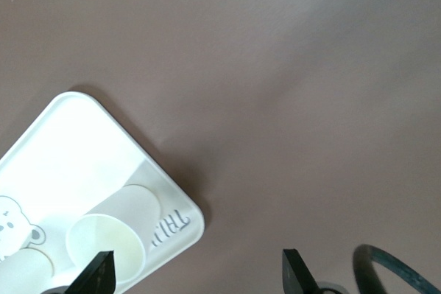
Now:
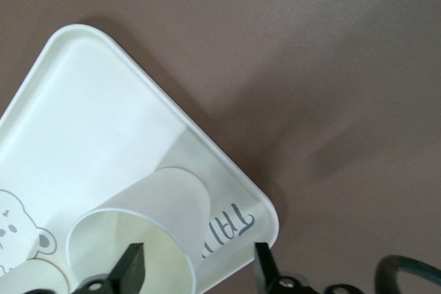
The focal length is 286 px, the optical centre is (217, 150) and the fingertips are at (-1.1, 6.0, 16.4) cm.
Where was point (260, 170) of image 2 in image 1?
[193, 188]
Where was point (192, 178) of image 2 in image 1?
[148, 192]
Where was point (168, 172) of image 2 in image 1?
[132, 188]
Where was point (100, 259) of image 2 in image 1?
[86, 245]
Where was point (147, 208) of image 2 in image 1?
[118, 214]
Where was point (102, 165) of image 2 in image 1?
[85, 182]
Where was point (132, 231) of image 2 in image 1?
[106, 227]
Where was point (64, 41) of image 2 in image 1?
[63, 101]
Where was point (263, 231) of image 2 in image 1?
[195, 227]
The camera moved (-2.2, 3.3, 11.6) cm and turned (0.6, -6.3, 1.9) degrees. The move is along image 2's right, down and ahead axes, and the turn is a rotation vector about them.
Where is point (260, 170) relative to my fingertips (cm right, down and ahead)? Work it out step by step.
In image 1: (193, 188)
Lens distortion: small
Without the rotation = (193, 188) rotated by (-0.6, 6.3, -1.9) degrees = (226, 191)
Parallax in x = 226 - 260 = -34 px
Pixels from centre = 226 - 217 = 9 px
Depth = (focal length * move right - pixels from centre * move ahead) / parallax = (286 * (-2.2) - 9 * 11.6) / (-34) = (-629.2 - 104.4) / (-34) = -733.6 / (-34) = 21.6 cm
Right of the camera = (x - centre x) * depth / focal length = (260 - 217) * 21.6 / 286 = 3.2 cm
Down from the camera = (y - centre y) * depth / focal length = (170 - 150) * 21.6 / 286 = 1.5 cm
Offset = (right, down, depth) - fingertips = (3.2, 1.5, 21.6) - (-1.1, 6.0, 16.4) = (4.3, -4.5, 5.2) cm
Would closing now pinch that exact spot? no
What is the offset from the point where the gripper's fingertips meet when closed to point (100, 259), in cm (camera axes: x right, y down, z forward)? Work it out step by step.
In image 1: (86, 245)
Lens distortion: small
Without the rotation = (86, 245) rotated by (-0.6, 6.3, -1.9) degrees = (125, 248)
Parallax in x = 125 - 100 = 25 px
Pixels from centre = 125 - 217 = -92 px
Depth = (focal length * move right - pixels from centre * move ahead) / parallax = (286 * (-2.2) - (-92) * 11.6) / 25 = (-629.2 - (-1067.2)) / 25 = 438 / 25 = 17.5 cm
Right of the camera = (x - centre x) * depth / focal length = (100 - 217) * 17.5 / 286 = -7.2 cm
Down from the camera = (y - centre y) * depth / focal length = (259 - 150) * 17.5 / 286 = 6.7 cm
Offset = (right, down, depth) - fingertips = (-7.2, 6.7, 17.5) - (-1.1, 6.0, 16.4) = (-6.1, 0.7, 1.1) cm
Would closing now pinch that exact spot? no
